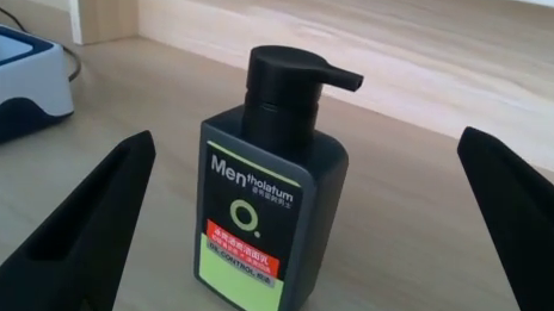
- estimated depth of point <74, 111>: 0.39m
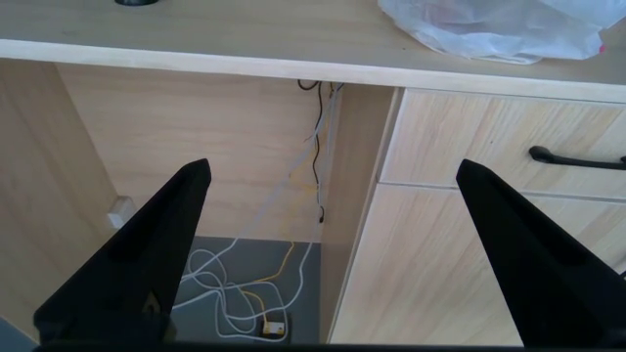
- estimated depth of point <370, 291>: 0.61m
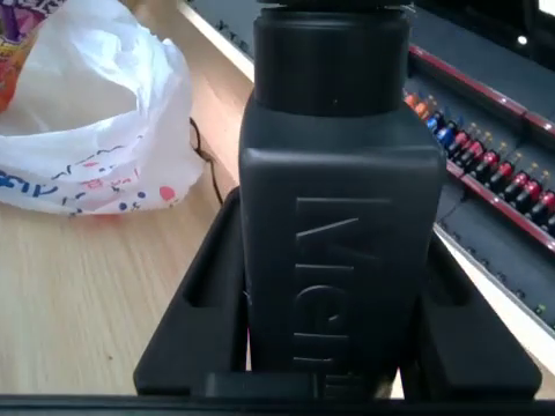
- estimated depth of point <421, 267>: 0.07m
